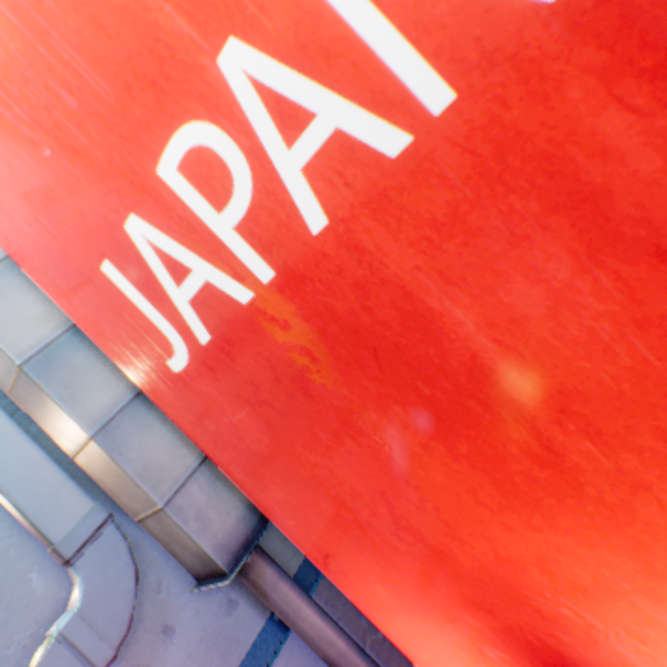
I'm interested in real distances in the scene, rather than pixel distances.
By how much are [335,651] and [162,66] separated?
3009 mm

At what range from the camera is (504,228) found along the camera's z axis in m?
1.58

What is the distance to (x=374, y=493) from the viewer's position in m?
2.47

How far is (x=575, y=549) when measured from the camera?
2.12 metres

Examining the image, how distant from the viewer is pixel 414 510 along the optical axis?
2408mm

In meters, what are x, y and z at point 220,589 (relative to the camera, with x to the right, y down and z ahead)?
(-0.67, 1.48, 3.41)

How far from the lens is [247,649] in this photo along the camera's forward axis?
336 cm

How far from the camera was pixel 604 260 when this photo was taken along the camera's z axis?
152 cm

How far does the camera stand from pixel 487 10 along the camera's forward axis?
1.31m

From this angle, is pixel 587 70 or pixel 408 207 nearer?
pixel 587 70

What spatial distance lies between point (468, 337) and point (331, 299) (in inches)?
17.5

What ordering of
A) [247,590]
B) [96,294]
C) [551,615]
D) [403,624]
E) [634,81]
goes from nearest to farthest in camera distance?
[634,81], [551,615], [96,294], [403,624], [247,590]

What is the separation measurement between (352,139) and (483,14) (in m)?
0.43

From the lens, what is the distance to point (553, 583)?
2.27 meters

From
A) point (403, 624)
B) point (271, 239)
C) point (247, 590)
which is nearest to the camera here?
point (271, 239)

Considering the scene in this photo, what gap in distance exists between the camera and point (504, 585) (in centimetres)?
241

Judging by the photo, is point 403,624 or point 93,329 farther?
point 403,624

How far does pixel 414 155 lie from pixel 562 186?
1.17 ft

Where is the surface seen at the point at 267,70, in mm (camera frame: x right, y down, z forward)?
(-186, -705, 1607)

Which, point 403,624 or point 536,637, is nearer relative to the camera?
point 536,637

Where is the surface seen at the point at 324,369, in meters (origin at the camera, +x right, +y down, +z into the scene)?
(-0.05, 0.13, 2.18)

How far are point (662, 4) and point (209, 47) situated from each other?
3.48ft

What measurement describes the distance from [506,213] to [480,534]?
4.23 ft
